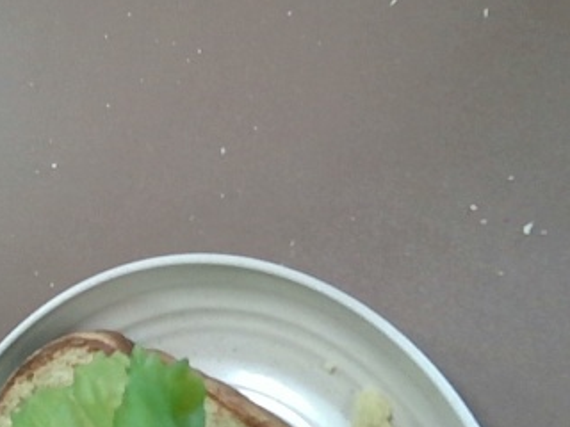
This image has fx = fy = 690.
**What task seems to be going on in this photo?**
Someone or something appears to be making a sandwich.

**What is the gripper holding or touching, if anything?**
Nothing visible; no gripper is in view.

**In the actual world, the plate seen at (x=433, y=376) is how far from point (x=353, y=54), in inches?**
The actual distance between the plate seen at (x=433, y=376) and point (x=353, y=54) is close to 4.9 inches.

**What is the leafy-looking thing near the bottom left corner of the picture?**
It is a piece of green lettuce.

